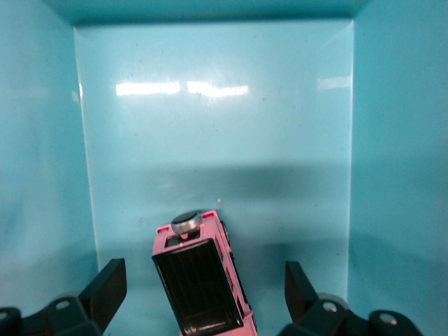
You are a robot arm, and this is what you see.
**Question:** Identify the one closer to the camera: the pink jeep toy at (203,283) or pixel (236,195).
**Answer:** pink jeep toy at (203,283)

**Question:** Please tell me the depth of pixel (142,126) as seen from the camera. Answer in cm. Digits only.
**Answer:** 21.8

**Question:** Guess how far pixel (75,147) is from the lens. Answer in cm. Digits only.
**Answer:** 20.7

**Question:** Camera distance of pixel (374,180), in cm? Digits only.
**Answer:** 19.7

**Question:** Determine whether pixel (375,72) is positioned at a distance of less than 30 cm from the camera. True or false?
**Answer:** True.

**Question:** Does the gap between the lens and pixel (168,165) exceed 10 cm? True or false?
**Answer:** True.

